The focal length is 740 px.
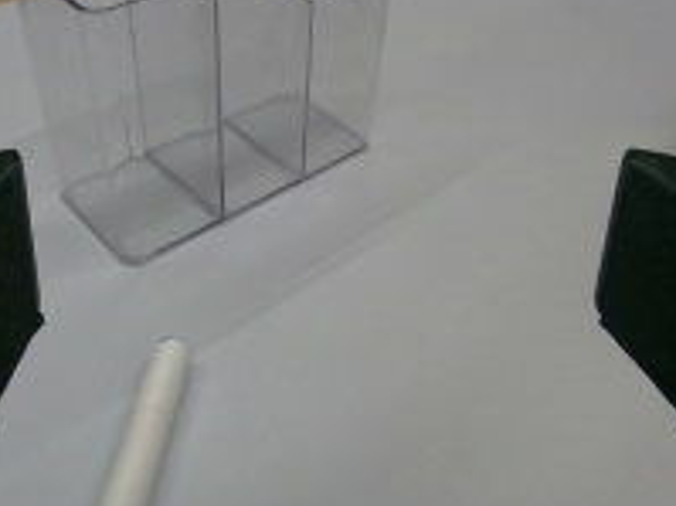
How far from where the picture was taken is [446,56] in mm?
407

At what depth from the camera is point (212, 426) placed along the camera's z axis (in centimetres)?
22.1

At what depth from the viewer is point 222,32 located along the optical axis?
233 millimetres

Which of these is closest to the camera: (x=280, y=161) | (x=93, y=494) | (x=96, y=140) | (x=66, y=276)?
(x=93, y=494)

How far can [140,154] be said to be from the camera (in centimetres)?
24.2

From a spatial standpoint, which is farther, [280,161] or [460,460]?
[280,161]

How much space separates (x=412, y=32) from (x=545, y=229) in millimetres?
178

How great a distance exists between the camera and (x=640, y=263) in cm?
9.8

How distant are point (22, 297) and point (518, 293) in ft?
0.680

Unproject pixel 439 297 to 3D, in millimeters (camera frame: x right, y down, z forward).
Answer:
(36, 15, 269)

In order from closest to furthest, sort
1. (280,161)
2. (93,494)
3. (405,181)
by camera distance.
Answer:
1. (93,494)
2. (280,161)
3. (405,181)

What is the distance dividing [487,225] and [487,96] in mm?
103

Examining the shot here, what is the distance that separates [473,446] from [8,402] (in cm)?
14.2

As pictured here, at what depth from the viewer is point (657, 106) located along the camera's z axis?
14.77 inches

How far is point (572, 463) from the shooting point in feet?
0.727

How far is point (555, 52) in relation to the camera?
0.414 metres

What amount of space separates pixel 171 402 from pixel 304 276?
7.5 centimetres

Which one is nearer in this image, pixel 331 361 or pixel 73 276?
pixel 331 361

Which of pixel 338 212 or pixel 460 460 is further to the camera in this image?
pixel 338 212

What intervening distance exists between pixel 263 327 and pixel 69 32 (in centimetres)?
11.4

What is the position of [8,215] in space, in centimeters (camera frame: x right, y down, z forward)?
(-4.1, -0.5, 8.9)

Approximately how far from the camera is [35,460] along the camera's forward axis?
0.207m

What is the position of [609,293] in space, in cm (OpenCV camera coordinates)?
(3.7, 0.5, 10.4)
